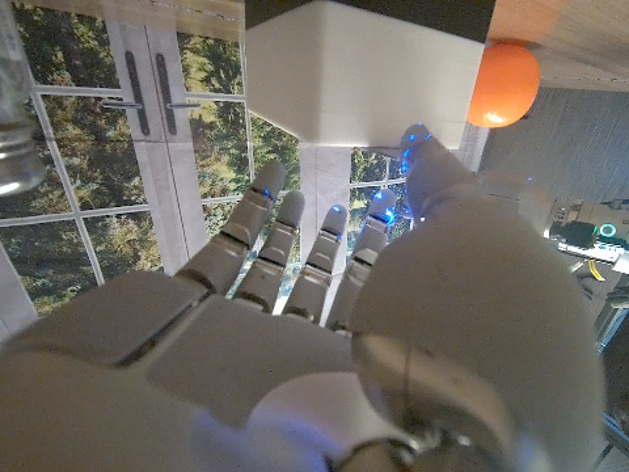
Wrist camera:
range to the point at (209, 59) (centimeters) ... 58.4
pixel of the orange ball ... (502, 80)
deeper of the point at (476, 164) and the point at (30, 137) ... point at (476, 164)
